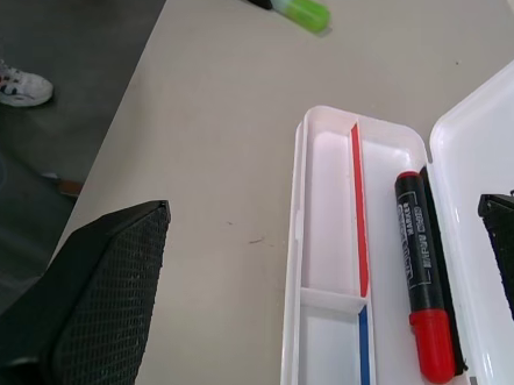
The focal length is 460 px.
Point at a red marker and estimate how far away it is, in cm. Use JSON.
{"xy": [429, 320], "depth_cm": 23.2}
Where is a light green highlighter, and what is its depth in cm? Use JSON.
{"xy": [298, 7], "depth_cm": 39.9}
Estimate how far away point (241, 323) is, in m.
0.225
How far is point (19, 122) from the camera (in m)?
1.107
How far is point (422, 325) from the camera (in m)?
0.232
